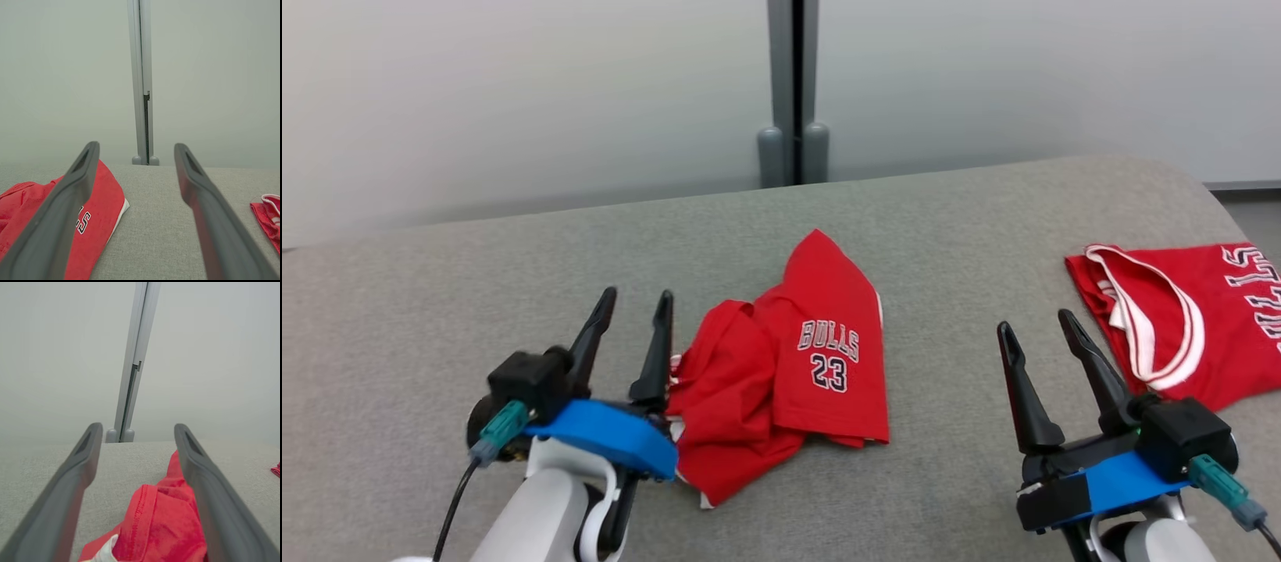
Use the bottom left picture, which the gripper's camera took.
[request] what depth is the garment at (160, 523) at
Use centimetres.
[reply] 17.6 cm
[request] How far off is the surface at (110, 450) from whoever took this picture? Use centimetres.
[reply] 39.9 cm
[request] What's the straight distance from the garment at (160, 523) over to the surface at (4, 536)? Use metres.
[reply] 0.173 m
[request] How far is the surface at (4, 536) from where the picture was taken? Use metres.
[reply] 0.205 m
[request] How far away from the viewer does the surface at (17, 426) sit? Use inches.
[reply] 23.5 in
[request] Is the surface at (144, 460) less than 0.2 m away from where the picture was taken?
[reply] no
